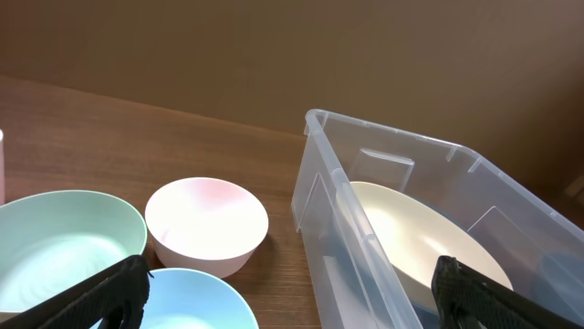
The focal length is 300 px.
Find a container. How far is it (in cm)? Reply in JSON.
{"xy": [358, 150], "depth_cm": 41.9}
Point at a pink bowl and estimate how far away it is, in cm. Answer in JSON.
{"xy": [205, 216], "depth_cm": 34.4}
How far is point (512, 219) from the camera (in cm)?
37.3
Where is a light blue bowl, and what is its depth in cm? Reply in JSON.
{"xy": [193, 302], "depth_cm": 23.9}
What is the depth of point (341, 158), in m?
0.42
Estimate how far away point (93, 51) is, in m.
0.51
